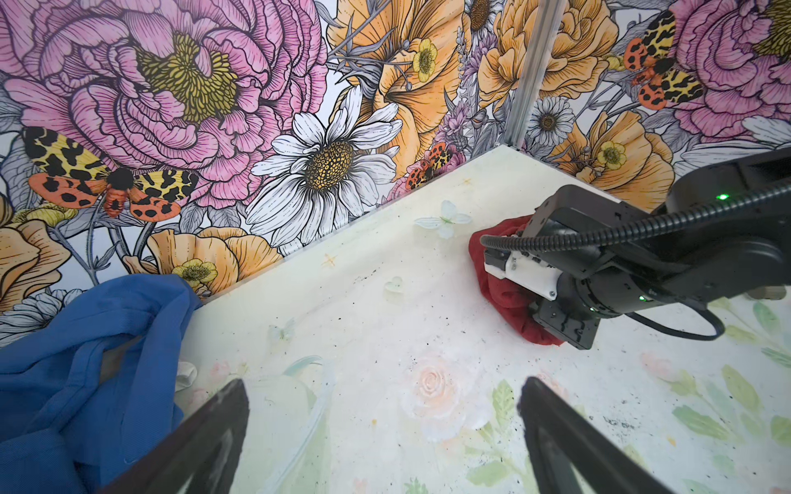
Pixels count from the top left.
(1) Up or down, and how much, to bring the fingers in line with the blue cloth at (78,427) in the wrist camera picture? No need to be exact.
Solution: 22 cm down
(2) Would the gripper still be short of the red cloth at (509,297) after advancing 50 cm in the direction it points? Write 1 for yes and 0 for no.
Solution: 0
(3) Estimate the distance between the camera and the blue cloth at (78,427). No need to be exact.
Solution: about 30 cm
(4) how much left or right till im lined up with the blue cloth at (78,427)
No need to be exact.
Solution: 33 cm to the left
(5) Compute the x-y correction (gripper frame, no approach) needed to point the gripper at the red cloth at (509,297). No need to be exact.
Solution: 18 cm to the right / 16 cm down
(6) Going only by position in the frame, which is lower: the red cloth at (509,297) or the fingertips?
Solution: the fingertips
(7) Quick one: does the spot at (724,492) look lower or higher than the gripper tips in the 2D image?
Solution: lower
